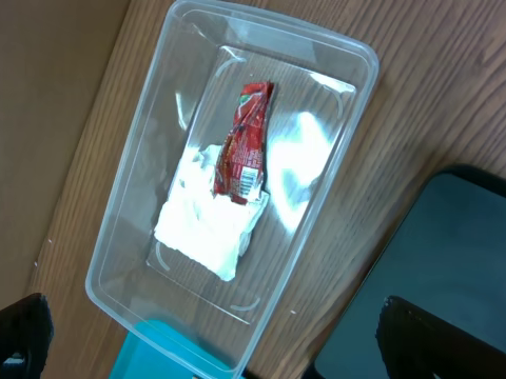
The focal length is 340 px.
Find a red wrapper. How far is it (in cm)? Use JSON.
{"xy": [241, 142], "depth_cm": 35.0}
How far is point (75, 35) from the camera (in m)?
0.39
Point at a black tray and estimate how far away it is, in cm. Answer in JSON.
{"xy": [449, 275], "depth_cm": 32.0}
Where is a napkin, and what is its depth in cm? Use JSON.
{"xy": [207, 220], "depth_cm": 38.7}
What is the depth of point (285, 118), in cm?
36.9
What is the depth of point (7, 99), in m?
0.36
